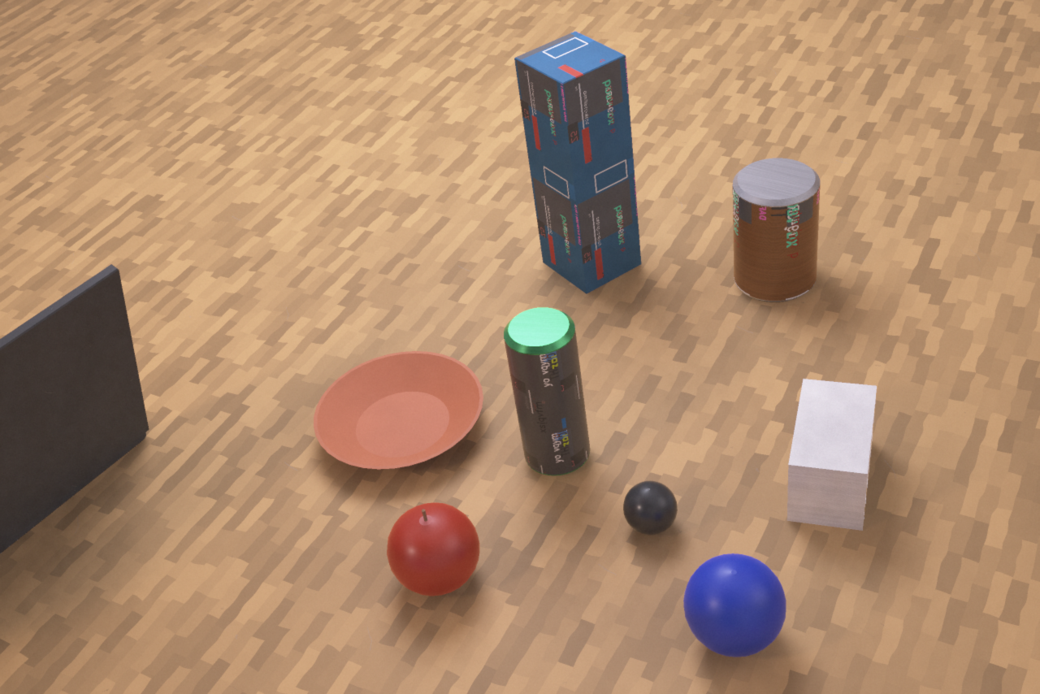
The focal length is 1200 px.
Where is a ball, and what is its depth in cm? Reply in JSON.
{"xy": [734, 605], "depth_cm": 75.7}
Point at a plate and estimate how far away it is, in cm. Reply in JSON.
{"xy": [398, 409], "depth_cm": 102.3}
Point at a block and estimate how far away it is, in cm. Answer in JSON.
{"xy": [831, 454], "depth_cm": 84.6}
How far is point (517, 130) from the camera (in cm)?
137.1
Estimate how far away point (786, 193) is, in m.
1.01
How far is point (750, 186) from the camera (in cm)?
102.6
